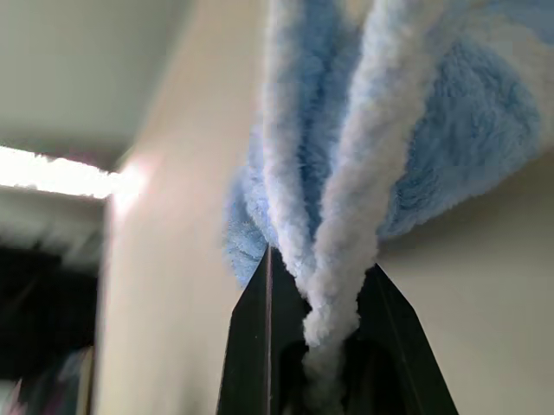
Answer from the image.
Input: What's the camera's distance to pixel 310,245?
1. 30 mm
2. 64 mm
Output: 2
Input: Where along the depth axis is pixel 307,308, counting from the camera?
1. 236 mm
2. 32 mm
3. 121 mm
4. 62 mm
Output: 4
Input: depth of pixel 504,104
1. 71 mm
2. 132 mm
Output: 1
Input: is the camera less than 140 mm away from pixel 491,123
1. Yes
2. No
Output: 1
Input: How far away from the viewer does pixel 394,324 sit?
1. 62 mm
2. 30 mm
3. 15 mm
Output: 1
Input: What's the depth of pixel 318,116 in this frame?
1. 63 mm
2. 106 mm
Output: 1
Input: How much distance separates the camera from pixel 290,271?
1. 217 mm
2. 119 mm
3. 65 mm
4. 36 mm
Output: 3
